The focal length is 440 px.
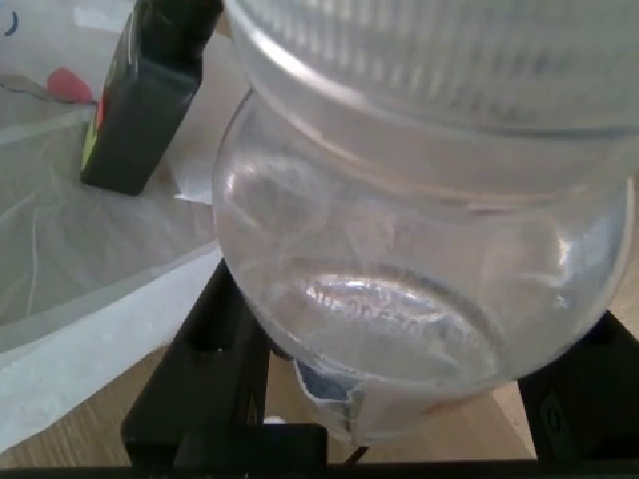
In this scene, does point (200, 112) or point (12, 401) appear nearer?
point (12, 401)

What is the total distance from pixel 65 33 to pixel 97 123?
0.075m

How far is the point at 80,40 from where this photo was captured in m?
0.279

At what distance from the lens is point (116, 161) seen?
10.01 inches

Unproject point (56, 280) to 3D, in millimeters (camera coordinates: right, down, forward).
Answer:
(-135, 21, 228)

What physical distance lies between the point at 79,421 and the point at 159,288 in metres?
0.076

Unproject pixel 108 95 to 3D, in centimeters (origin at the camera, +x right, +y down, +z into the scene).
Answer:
(-11.3, -7.8, 23.8)

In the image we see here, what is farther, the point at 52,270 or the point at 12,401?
the point at 52,270

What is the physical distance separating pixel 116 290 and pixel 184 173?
9.0 cm

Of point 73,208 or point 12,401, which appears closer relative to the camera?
point 12,401

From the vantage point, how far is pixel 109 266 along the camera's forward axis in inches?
9.77

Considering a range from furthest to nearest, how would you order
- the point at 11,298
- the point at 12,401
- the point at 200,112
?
the point at 200,112 → the point at 11,298 → the point at 12,401

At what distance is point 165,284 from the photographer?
0.188 metres

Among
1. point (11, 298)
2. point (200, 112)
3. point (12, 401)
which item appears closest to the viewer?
point (12, 401)

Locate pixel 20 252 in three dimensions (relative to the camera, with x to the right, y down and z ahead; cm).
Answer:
(-15.0, 0.6, 22.5)

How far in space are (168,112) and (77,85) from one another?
9.8cm

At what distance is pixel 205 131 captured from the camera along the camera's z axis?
0.309 m

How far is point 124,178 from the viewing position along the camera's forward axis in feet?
0.874

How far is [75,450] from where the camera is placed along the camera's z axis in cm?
19.5

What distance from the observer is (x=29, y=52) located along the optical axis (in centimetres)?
26.6

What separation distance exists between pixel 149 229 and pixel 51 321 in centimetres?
7.7

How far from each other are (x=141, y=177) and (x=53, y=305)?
8.8 cm

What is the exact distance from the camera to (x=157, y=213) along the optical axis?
281 mm
